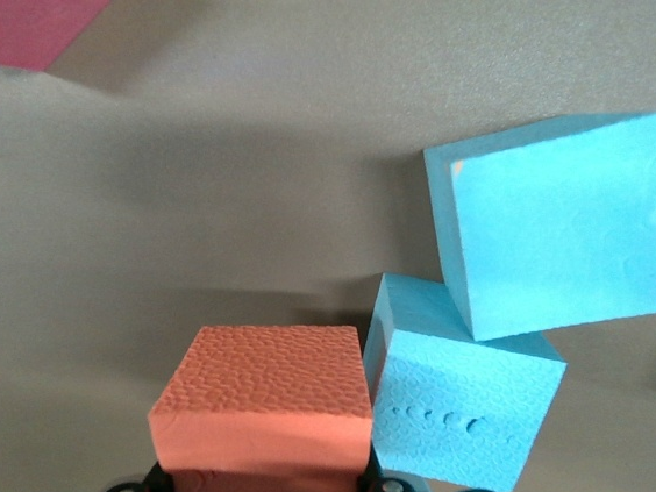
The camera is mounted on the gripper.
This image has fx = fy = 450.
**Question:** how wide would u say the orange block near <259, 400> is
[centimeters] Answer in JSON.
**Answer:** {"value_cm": 5.8}

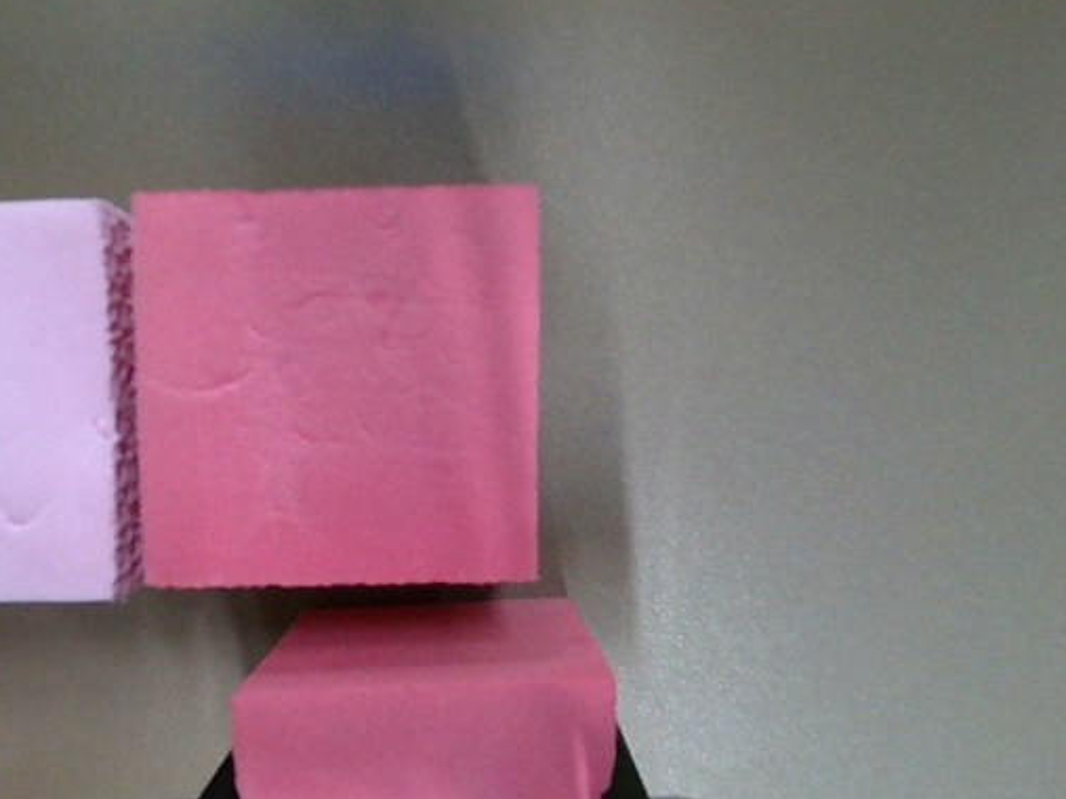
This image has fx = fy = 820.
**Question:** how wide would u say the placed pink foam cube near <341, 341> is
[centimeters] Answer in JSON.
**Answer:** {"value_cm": 5.9}

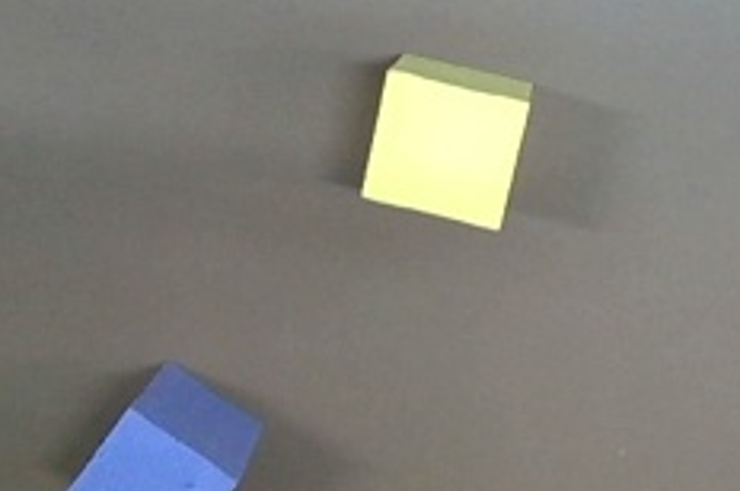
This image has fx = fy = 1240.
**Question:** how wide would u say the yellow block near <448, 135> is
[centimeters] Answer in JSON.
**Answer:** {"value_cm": 6.1}

